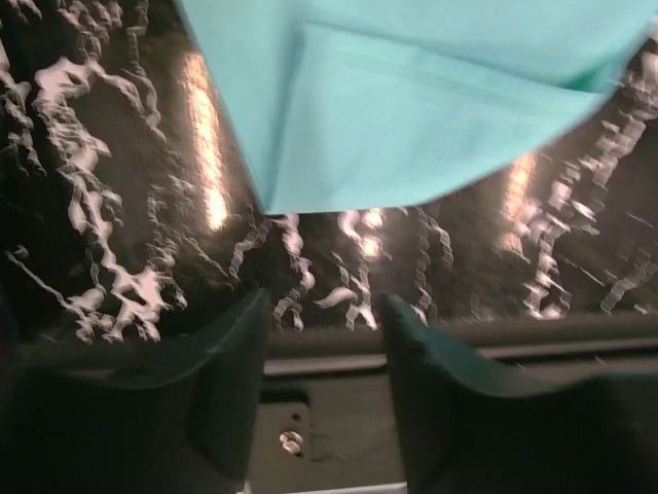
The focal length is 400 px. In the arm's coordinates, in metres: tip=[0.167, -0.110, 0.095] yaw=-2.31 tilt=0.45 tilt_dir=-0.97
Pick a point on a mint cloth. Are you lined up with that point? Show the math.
Mint cloth: at (364, 103)
Where the gripper would land: (310, 221)
Error right in the image ≈ 0.027 m
Error up in the image ≈ 0.064 m
Image right, in the arm's axes = (cos(yaw), sin(yaw)) = (cos(-2.31), sin(-2.31)) = (-0.674, -0.739)
Image up, in the arm's axes = (-sin(yaw), cos(yaw)) = (0.739, -0.674)
Move = error right * image right + error up * image up = 0.027 * (-0.674, -0.739) + 0.064 * (0.739, -0.674) = (0.029, -0.063) m
Goal = tip + move = (0.167, -0.110) + (0.029, -0.063) = (0.196, -0.173) m
Length of the move = sqrt(0.029^2 + (-0.063)^2) = 0.069 m
Lined up (within 0.02 m)? 0.069 >= 0.02, so no
